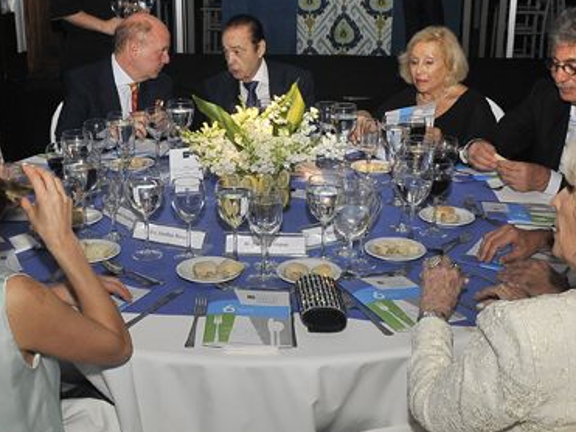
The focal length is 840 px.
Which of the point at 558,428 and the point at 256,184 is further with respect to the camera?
the point at 256,184

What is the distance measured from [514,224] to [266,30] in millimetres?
6663

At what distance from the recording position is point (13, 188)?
1911 millimetres

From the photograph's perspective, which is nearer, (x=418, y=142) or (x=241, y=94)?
(x=418, y=142)

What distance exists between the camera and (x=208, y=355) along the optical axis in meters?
1.89

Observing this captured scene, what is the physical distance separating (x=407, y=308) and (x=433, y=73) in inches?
75.6

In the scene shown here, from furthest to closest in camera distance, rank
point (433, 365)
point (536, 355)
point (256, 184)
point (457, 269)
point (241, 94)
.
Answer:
point (241, 94)
point (256, 184)
point (457, 269)
point (433, 365)
point (536, 355)

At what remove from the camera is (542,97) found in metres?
3.69

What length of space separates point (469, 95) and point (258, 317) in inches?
85.3

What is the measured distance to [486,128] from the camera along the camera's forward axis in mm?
3800

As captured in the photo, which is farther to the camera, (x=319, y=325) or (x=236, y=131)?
(x=236, y=131)

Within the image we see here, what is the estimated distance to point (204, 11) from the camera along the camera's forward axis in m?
9.68

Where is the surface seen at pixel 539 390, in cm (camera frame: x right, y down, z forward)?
(43, 30, 148)

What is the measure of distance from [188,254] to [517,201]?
1208 mm

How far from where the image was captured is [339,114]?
133 inches

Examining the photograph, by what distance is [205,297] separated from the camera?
2.14 meters

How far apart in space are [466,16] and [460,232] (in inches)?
298

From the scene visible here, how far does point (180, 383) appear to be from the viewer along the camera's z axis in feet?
6.25

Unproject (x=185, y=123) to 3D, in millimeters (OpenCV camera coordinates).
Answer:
(-430, -387, 3496)

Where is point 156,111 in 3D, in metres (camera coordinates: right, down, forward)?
(-0.53, -0.42, 3.33)

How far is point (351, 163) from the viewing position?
331 centimetres

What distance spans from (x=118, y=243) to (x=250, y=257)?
1.33 ft

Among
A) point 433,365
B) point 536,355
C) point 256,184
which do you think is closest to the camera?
point 536,355
